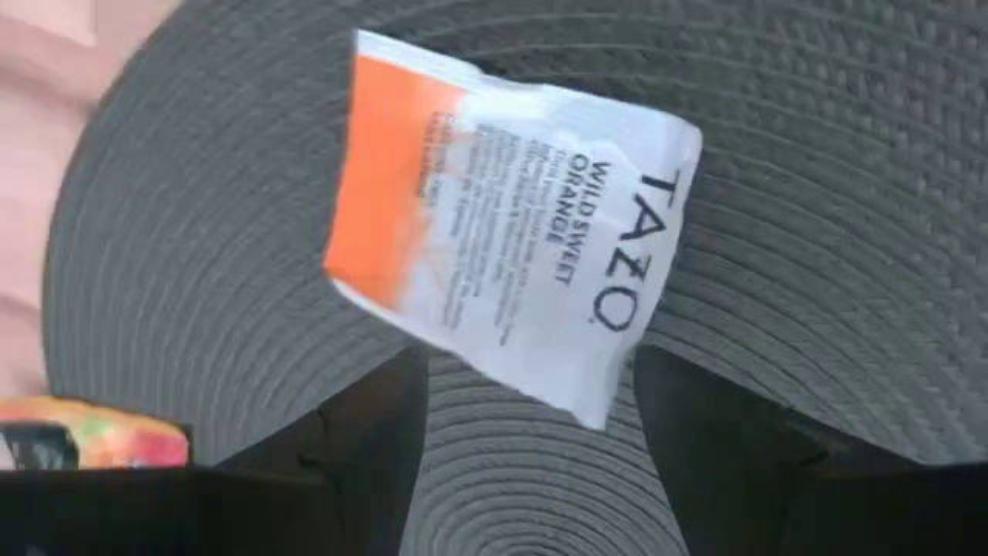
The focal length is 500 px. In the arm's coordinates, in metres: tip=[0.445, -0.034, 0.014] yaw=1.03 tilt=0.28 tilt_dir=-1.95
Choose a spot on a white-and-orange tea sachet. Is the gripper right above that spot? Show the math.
White-and-orange tea sachet: at (510, 232)
Going straight down, the gripper lands at: (541, 355)
Offset right in the picture ≈ -0.008 m
Offset up in the picture ≈ 0.028 m
Picture right, in the arm's axes = (cos(yaw), sin(yaw)) = (cos(1.03), sin(1.03)) = (0.515, 0.857)
Picture up, in the arm's axes = (-sin(yaw), cos(yaw)) = (-0.857, 0.515)
Move = offset right · picture right + offset up · picture up = -0.008 · (0.515, 0.857) + 0.028 · (-0.857, 0.515) = (-0.028, 0.008) m
New position = tip + move = (0.445, -0.034) + (-0.028, 0.008) = (0.417, -0.026) m
Length of the move = √((-0.028)² + 0.008²) = 0.029 m
Lined up (within 0.02 m)? 0.029 ≥ 0.02, so no
